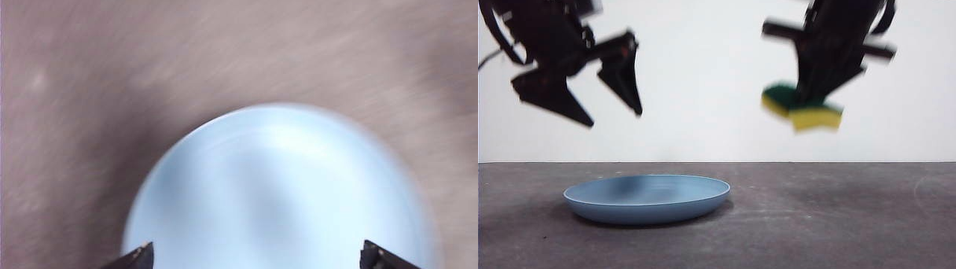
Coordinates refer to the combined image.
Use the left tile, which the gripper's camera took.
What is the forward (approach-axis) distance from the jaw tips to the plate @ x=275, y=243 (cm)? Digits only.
10.3
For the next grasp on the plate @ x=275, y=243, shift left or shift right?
right
